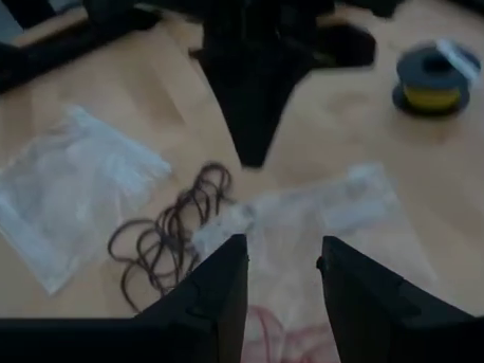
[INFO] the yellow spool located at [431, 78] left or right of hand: Right
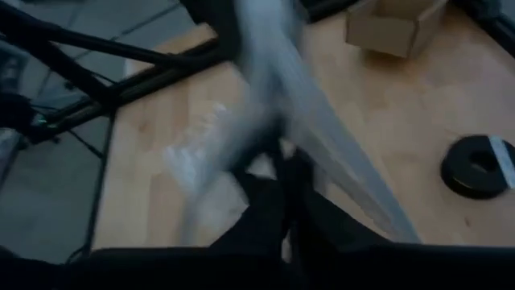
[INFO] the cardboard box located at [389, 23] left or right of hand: Right
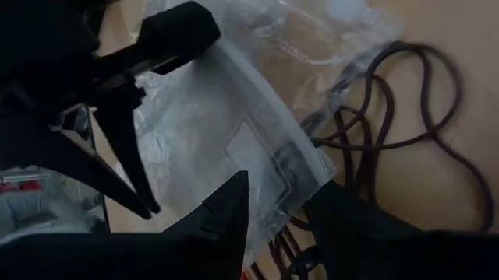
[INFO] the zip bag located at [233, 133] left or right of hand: Left
